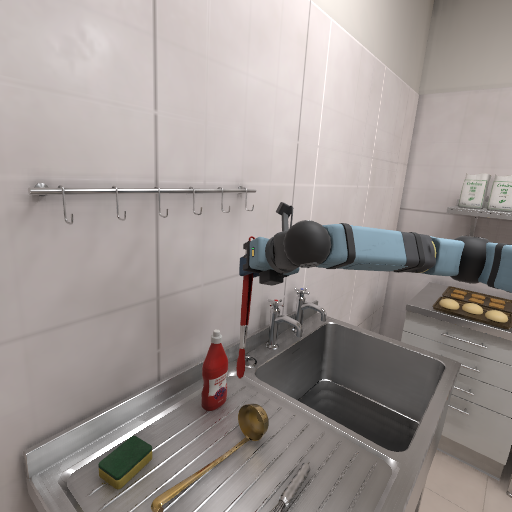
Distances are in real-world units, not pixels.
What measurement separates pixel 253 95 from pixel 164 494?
1.008 meters

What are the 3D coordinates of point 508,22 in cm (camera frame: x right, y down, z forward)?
(142.0, -131.3, 183.8)

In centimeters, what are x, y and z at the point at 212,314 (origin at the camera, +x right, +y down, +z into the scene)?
(-13.6, 18.3, 102.4)

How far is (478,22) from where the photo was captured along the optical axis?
192.0cm

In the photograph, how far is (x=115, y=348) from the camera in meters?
0.781

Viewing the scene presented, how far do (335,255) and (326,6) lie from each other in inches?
43.82

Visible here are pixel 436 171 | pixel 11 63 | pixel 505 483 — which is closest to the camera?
pixel 11 63

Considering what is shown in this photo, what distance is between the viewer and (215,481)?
69.3cm

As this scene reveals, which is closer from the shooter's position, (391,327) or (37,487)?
(37,487)

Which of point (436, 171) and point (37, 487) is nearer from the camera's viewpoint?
point (37, 487)

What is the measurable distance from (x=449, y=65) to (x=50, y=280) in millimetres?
2466

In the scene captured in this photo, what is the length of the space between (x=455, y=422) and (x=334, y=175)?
1.524 m

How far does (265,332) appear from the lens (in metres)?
1.252

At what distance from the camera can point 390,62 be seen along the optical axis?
171.3 cm

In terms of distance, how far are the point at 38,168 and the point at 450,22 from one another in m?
2.478

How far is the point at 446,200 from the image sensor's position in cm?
215.3

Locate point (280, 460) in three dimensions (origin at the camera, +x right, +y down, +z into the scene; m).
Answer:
(0.057, 0.472, 0.754)

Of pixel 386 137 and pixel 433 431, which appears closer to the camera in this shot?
pixel 433 431

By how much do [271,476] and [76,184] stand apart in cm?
73.4

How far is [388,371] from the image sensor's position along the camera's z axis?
1.348 meters

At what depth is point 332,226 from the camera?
538 millimetres

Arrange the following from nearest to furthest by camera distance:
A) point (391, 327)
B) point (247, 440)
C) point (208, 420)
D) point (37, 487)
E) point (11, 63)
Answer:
point (11, 63) → point (37, 487) → point (247, 440) → point (208, 420) → point (391, 327)

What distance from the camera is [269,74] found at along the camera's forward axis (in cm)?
100.3
